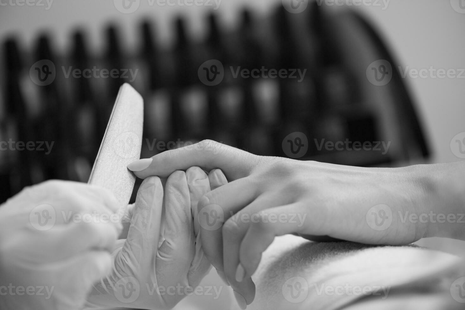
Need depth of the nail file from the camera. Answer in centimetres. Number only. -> 33.7
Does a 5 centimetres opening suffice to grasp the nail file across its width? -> Yep
